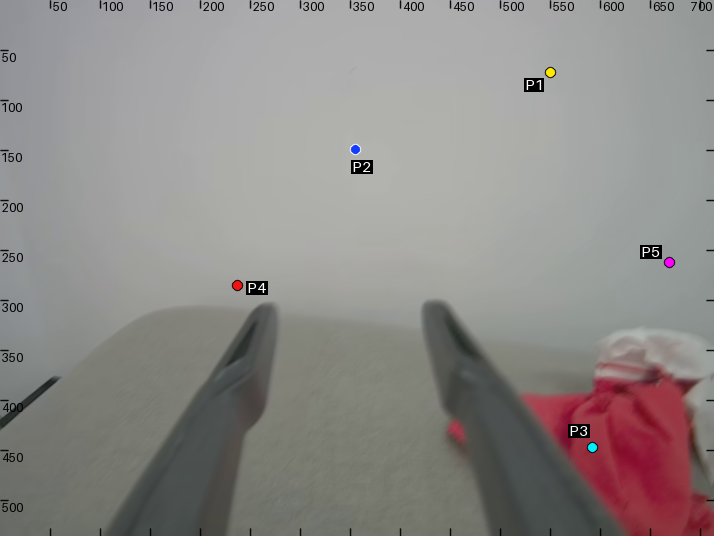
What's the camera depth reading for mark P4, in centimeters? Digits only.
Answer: 63.8
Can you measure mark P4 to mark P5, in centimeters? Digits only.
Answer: 78.3
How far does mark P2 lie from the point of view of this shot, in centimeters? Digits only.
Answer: 54.7
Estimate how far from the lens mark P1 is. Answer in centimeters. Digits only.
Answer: 51.6
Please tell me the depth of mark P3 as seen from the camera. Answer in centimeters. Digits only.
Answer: 26.0
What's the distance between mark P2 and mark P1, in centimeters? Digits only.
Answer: 30.3
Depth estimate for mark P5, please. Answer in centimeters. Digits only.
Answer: 65.8
